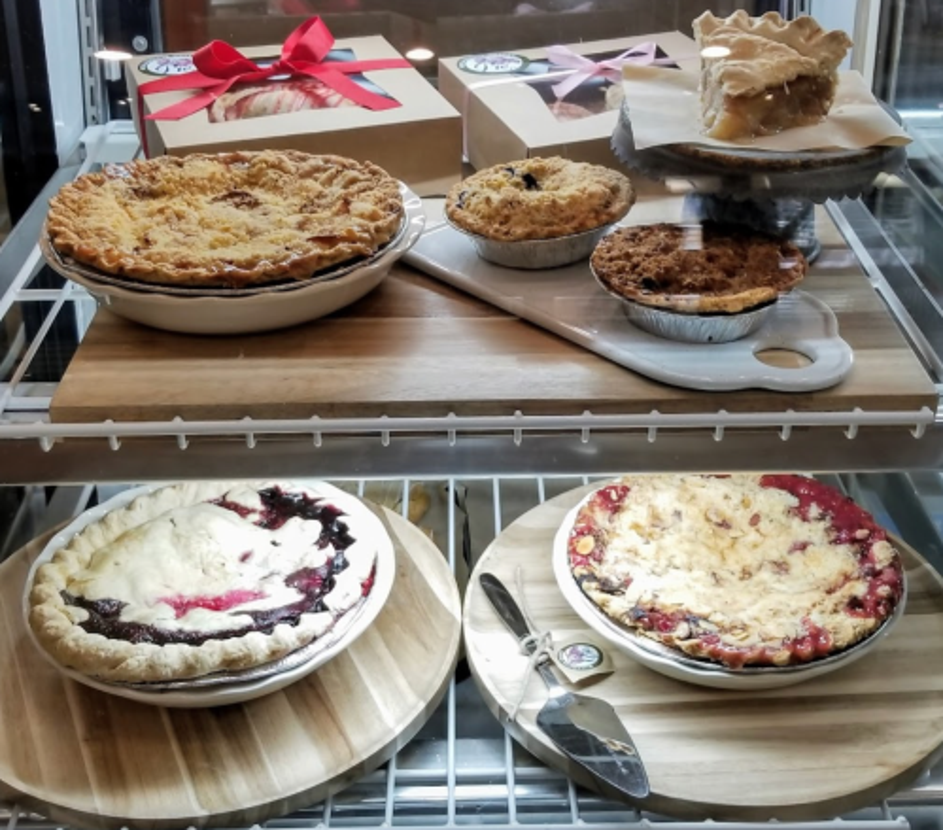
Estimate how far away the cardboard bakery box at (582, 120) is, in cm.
116.7
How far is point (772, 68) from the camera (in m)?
0.98
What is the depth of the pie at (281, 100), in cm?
115.5
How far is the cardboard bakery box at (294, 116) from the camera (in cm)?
112.4
